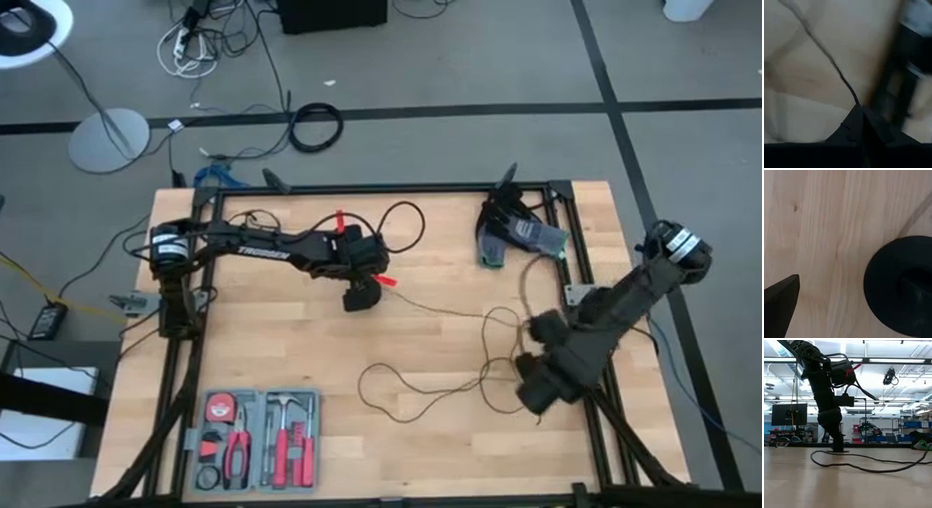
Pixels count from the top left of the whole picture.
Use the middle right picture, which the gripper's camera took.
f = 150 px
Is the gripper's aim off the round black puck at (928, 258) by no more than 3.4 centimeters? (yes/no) no
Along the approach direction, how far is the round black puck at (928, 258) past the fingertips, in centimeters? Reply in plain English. The forward offset of the round black puck at (928, 258) from the gripper's fingertips along the tool axis is 0.8 centimeters.
